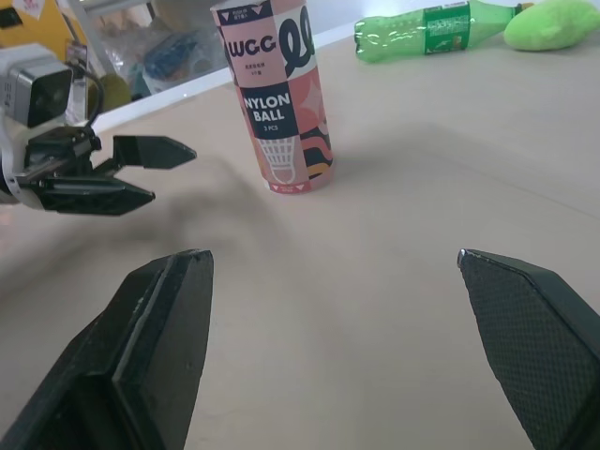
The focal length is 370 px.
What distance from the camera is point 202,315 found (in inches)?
3.48

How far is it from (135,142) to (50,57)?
3.26 inches

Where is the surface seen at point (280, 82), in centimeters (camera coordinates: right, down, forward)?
(-1.5, -9.9, 25.3)

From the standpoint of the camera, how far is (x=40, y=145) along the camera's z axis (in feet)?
0.888

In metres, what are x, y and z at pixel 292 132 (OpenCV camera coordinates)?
(-0.007, -0.070, 0.274)

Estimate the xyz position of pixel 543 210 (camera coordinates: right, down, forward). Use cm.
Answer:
(15.7, -1.0, 23.6)

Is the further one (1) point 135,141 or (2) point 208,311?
(1) point 135,141

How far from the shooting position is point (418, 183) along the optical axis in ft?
0.950

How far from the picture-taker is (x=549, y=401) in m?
0.066

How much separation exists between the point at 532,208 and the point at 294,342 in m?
0.177

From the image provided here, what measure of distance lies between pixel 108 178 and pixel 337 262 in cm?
17.1

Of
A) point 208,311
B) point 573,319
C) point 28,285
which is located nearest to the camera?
point 573,319

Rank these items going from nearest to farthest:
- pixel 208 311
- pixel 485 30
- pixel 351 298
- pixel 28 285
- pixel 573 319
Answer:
pixel 573 319 < pixel 208 311 < pixel 351 298 < pixel 28 285 < pixel 485 30

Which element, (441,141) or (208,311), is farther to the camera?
(441,141)

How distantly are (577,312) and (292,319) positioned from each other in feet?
0.527

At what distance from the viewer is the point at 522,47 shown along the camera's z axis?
0.451m

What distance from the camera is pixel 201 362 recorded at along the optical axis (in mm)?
85

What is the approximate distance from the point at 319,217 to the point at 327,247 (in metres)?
0.037

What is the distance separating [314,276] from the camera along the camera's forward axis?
23.6 cm

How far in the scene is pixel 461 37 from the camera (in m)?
0.477

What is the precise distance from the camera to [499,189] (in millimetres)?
261

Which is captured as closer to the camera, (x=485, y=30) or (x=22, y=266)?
(x=22, y=266)

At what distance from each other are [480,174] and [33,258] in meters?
0.382
